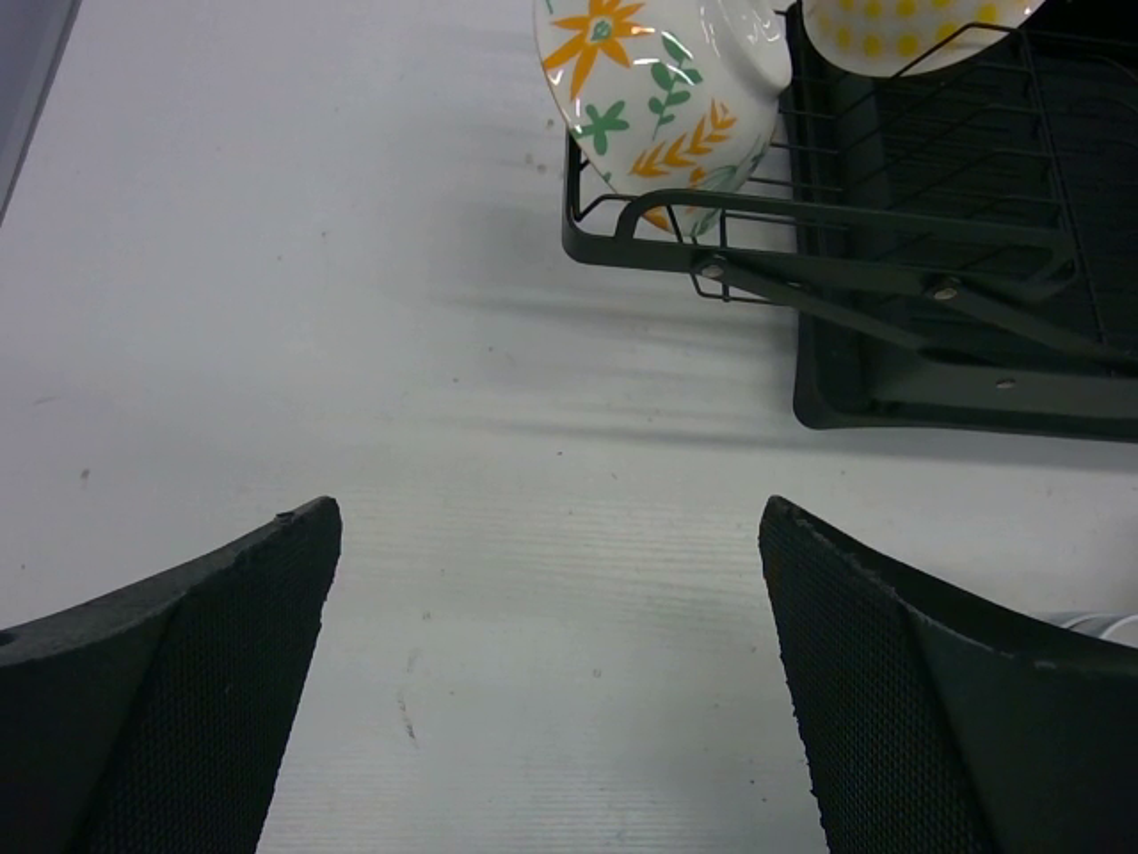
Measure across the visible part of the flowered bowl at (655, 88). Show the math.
Physical span ≈ 8.2 cm
Opposite edges: (553, 96), (776, 96)
Span in pixels = 776 − 553 = 223 px
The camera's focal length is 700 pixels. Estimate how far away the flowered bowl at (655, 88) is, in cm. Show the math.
Distance = focal length × physical span ÷ span in pixels = 700 × 8.2 ÷ 223 = 25.7 cm
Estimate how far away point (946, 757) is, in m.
0.08
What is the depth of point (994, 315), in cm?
28.0
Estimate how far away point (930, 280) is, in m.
0.27
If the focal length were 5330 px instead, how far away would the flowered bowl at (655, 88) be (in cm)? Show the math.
Distance = focal length × physical span ÷ span in pixels = 5330 × 8.2 ÷ 223 = 196.0 cm
